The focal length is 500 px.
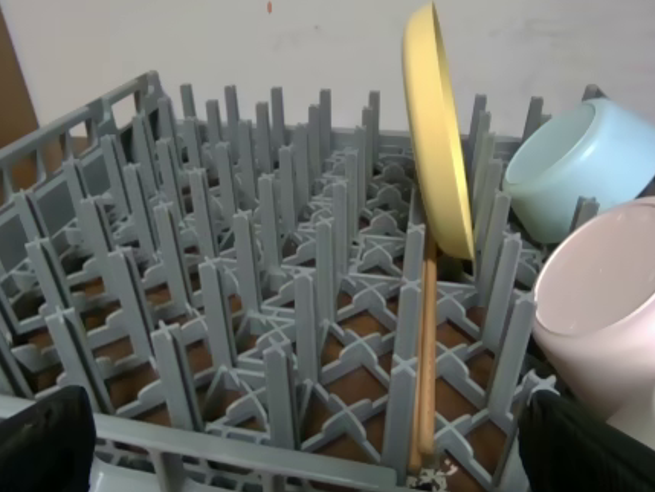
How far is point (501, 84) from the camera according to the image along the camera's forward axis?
0.549 meters

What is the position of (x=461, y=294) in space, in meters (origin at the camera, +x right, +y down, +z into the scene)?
(0.095, 0.034, 0.356)

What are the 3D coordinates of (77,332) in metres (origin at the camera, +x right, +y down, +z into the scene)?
(-0.120, 0.041, 0.233)

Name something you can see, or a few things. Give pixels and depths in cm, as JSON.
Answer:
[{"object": "rack", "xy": [121, 269], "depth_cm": 27.2}]

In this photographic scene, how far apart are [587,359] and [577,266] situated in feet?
0.187

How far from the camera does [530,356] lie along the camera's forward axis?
0.311 meters

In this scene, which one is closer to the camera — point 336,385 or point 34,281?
point 336,385

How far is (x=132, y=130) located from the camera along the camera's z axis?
20.98 inches

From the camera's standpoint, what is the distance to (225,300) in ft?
0.912

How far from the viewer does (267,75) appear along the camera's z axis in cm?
58.6

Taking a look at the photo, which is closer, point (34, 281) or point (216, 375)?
point (216, 375)

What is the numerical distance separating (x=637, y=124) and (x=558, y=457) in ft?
1.118

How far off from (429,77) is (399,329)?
0.141m

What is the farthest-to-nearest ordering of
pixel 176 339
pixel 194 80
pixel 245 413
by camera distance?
1. pixel 194 80
2. pixel 245 413
3. pixel 176 339

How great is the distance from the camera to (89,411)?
0.094m

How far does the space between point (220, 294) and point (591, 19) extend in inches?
18.60

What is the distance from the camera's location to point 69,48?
60.8 centimetres

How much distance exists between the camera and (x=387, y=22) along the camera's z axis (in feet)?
1.753
